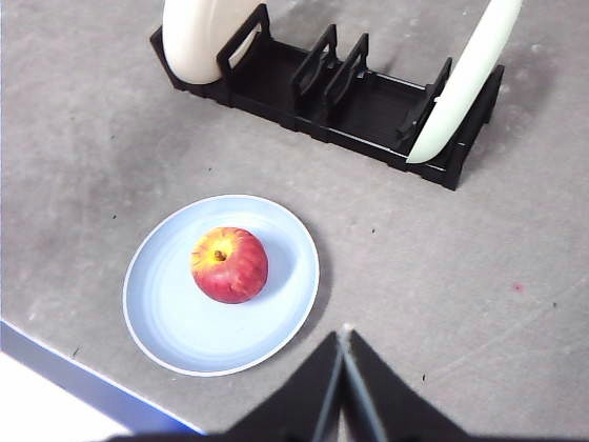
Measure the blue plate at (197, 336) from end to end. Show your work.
True size ≈ 19.8 cm
Edges: (130, 330), (311, 240)
Apparent size = sqrt((311 - 130)^2 + (330 - 240)^2) = 202 px
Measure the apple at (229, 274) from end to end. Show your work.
True size ≈ 7.2 cm
Edges: (229, 227), (229, 303)
Apparent size = 303 - 227 = 76 px
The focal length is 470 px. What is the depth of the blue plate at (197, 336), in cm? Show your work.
Depth = focal length * true size / apparent size = 470 * 19.8 / 202 = 46.1 cm
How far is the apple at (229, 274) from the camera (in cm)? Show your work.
Depth = focal length * true size / apparent size = 470 * 7.2 / 76 = 44.5 cm
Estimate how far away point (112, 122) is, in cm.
61.6
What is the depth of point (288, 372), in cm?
45.7
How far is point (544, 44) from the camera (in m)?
0.618
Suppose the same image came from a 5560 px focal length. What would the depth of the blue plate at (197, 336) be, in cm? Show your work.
Depth = focal length * true size / apparent size = 5560 * 19.8 / 202 = 545.0 cm
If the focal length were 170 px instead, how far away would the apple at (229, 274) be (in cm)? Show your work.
Depth = focal length * true size / apparent size = 170 * 7.2 / 76 = 16.1 cm
